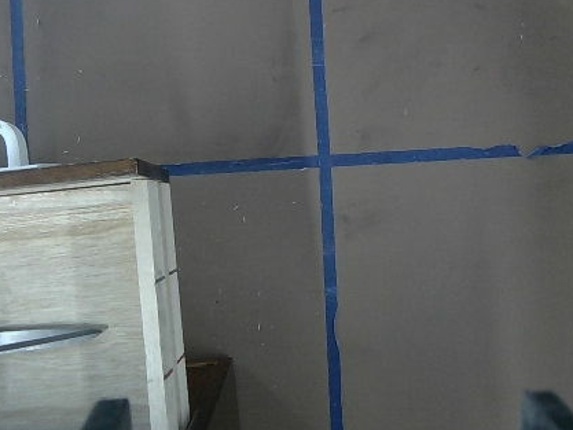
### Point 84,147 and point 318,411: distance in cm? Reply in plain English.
approx 28 centimeters

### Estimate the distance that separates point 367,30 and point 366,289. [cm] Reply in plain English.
Best guess: 20 centimeters.

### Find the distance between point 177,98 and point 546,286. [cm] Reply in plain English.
Estimated: 33 centimeters.

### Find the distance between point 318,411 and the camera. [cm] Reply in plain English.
Its depth is about 52 centimeters.

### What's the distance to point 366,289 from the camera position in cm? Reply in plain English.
That's 51 centimeters.

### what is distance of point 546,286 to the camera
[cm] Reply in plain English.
Close to 51 centimeters.

